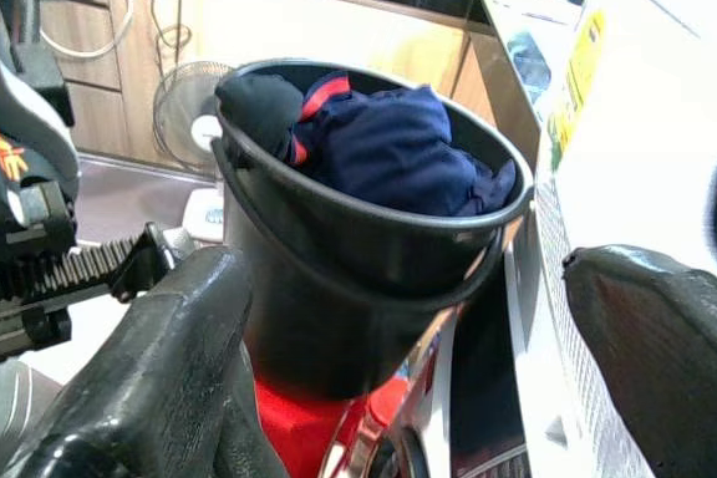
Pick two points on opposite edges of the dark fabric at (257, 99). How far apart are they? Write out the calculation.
Real span ≈ 6.7 cm
Endpoints: (229, 76), (290, 127)
Span in the image = √((290 − 229)² + (127 − 76)²) = 80 px
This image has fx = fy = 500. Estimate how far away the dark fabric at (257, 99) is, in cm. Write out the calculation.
Distance from the camera = focal length × real span ÷ span in the image = 500 × 6.7 ÷ 80 = 41.9 cm
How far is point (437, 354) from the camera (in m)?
0.434
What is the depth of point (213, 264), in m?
0.086
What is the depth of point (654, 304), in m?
0.076
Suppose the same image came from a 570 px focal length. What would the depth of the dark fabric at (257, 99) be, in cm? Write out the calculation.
Distance from the camera = focal length × real span ÷ span in the image = 570 × 6.7 ÷ 80 = 47.7 cm
